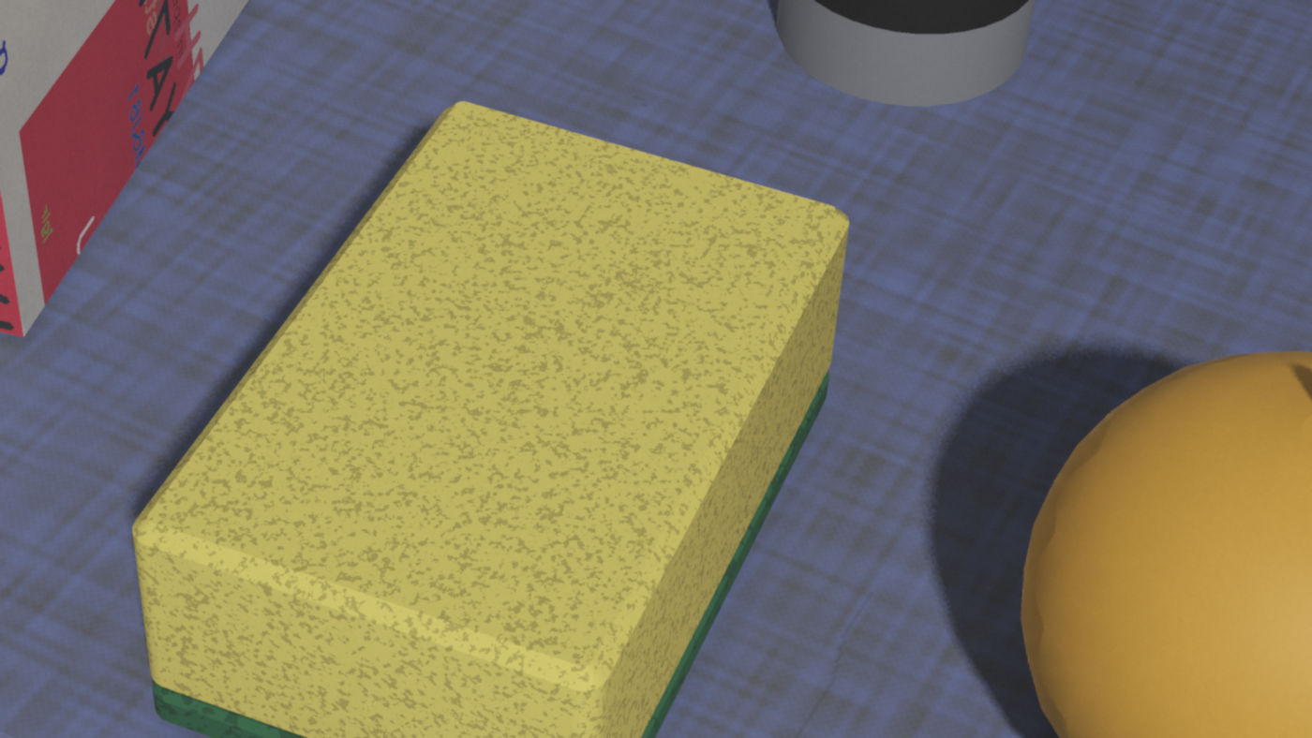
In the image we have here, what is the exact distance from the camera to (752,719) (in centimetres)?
34.5

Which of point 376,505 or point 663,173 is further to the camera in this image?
point 663,173

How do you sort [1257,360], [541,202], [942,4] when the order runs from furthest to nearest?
[942,4] → [541,202] → [1257,360]

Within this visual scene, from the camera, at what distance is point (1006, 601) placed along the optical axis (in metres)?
0.362

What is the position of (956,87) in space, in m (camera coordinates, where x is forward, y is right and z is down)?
(0.442, 0.051, -0.048)

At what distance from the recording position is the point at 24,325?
38.9cm

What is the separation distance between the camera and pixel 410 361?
1.109ft

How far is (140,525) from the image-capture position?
316 mm

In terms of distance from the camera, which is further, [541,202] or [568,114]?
[568,114]

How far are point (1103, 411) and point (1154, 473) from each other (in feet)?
0.282

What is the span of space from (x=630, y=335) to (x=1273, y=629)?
0.311 feet

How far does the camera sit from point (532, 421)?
331 millimetres

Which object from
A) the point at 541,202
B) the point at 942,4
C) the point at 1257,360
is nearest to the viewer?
the point at 1257,360

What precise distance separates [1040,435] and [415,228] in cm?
9.9

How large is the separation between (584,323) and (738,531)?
36 millimetres

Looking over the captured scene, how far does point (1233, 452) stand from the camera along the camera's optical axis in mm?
303

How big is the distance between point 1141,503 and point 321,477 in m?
0.099

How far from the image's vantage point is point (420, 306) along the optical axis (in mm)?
346

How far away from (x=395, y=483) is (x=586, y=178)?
0.212 feet

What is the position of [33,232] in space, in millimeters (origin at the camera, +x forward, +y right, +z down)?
(385, -92, -20)

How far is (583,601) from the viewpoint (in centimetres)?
31.0

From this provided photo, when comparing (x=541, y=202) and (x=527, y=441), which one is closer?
(x=527, y=441)

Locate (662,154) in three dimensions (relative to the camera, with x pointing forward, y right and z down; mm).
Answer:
(430, 1, -35)
